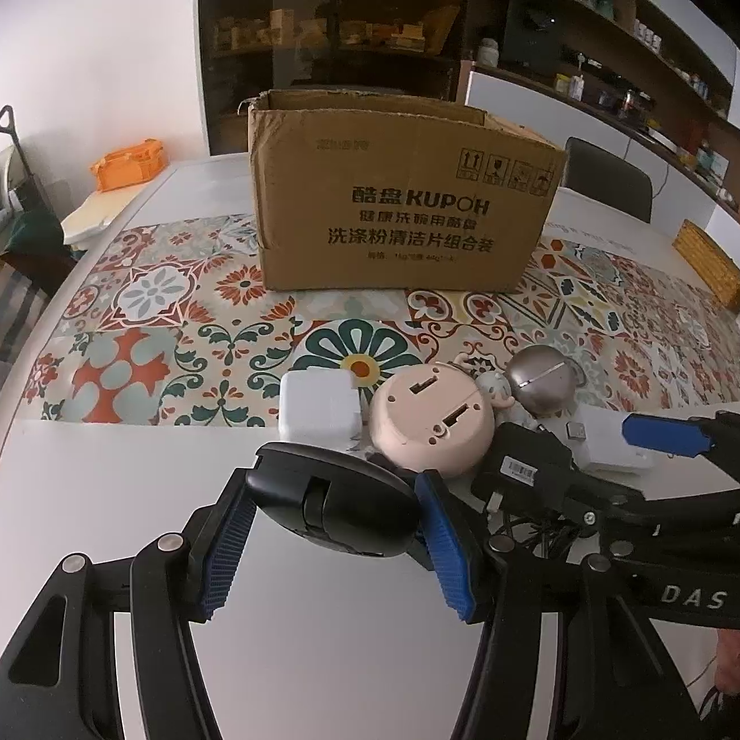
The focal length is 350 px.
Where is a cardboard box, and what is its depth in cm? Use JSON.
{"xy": [375, 191], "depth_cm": 20.8}
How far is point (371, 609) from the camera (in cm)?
14.9
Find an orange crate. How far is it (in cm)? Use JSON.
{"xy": [128, 165], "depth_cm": 102.4}
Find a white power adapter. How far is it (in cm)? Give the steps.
Position in the image: (318, 399)
Opposite edges: (279, 407), (360, 410)
Span in the image = sqrt((360 - 279)^2 + (410 - 407)^2) = 81 px
Physical span ≈ 4.3 cm
Depth = focal length * physical span / span in the image = 350 * 4.3 / 81 = 18.6 cm
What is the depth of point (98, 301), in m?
0.279
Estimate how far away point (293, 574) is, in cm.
15.9
